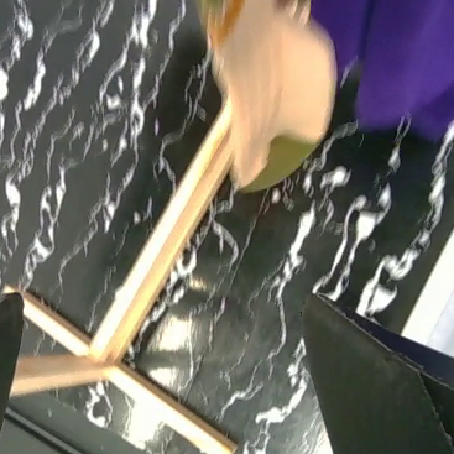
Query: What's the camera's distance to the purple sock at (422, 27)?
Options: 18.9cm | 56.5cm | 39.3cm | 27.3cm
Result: 27.3cm
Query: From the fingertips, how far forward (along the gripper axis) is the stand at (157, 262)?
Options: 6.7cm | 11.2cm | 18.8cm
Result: 18.8cm
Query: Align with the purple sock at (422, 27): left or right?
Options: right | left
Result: right
